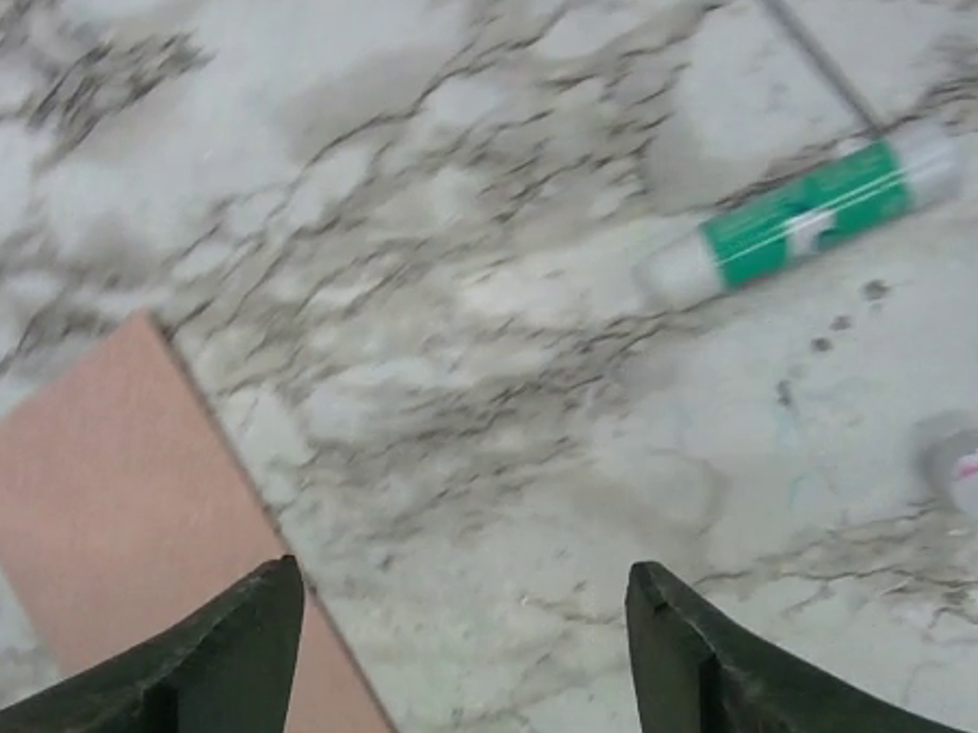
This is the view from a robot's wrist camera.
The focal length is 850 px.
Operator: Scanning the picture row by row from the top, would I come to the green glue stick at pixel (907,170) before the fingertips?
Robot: yes
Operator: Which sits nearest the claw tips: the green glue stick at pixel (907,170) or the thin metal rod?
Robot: the green glue stick
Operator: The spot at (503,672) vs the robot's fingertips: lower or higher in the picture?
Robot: lower
